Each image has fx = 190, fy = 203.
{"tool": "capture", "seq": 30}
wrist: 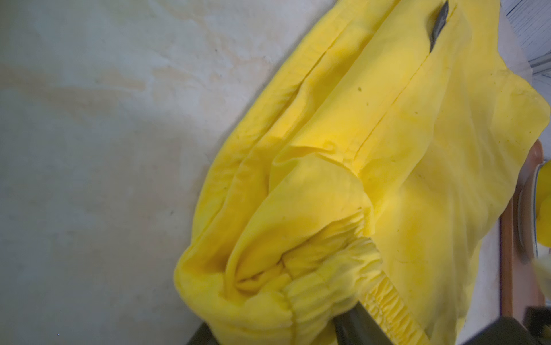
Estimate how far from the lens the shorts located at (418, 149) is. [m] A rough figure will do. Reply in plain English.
It's about 0.13 m away.
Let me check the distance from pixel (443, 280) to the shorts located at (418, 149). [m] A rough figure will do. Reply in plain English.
Approximately 0.10 m.
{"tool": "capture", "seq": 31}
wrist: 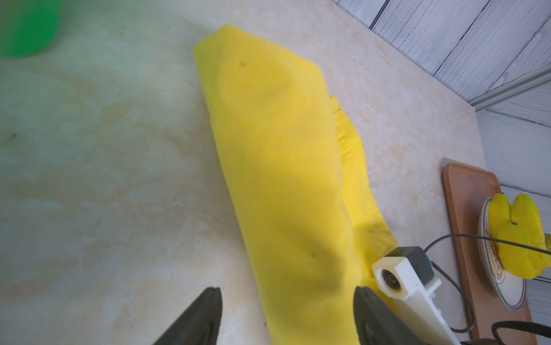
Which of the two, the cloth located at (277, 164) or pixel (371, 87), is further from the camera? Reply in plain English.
Farther: pixel (371, 87)
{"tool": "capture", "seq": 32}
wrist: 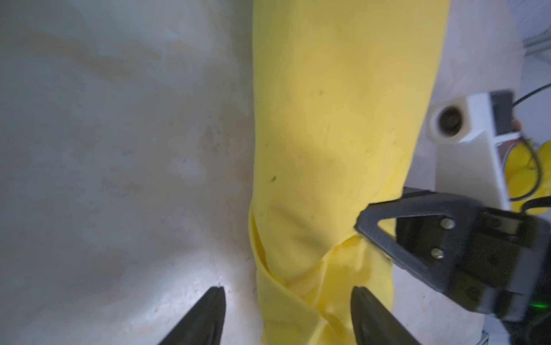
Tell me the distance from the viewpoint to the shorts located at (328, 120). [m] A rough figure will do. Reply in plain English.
Depth: 0.09 m.
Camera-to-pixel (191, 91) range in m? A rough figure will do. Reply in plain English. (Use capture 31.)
0.17 m or so.
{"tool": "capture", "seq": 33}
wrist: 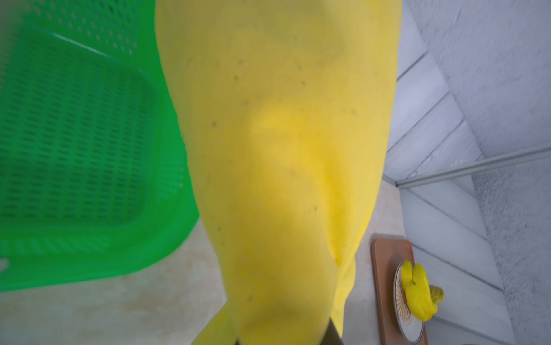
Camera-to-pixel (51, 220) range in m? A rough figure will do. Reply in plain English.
Somewhere near 0.18 m.
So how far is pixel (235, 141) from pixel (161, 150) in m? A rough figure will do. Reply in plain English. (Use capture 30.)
Straight line: 0.03 m.
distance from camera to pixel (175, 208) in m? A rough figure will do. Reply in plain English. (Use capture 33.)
It's roughly 0.17 m from the lens.
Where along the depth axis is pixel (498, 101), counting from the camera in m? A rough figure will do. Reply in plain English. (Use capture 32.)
The depth is 0.13 m.
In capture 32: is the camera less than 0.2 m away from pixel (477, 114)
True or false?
true
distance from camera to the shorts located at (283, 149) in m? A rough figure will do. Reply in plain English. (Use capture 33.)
Estimated at 0.06 m.
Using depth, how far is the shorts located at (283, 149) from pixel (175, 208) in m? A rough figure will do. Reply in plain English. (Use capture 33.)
Best guess: 0.15 m.
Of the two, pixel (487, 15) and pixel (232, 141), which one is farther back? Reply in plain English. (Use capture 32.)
Probably pixel (487, 15).
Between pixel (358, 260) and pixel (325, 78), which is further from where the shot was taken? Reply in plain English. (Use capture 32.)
Pixel (358, 260) is further.
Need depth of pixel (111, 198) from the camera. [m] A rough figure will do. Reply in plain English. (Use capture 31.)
That's 0.13 m.
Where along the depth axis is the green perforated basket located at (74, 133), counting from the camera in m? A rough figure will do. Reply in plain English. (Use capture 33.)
0.21 m from the camera.
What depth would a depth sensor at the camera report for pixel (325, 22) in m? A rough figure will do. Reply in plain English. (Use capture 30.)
0.12 m.
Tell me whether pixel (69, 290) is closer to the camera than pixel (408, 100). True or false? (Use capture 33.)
true
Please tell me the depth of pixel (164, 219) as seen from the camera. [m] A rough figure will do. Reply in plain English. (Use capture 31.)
Approximately 0.14 m.
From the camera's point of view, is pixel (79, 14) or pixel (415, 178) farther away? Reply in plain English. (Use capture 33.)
Pixel (415, 178) is the more distant one.
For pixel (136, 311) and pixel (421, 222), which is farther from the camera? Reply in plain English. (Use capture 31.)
That's pixel (421, 222).
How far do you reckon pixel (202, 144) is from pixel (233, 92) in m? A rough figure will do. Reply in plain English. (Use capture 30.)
approx 0.03 m
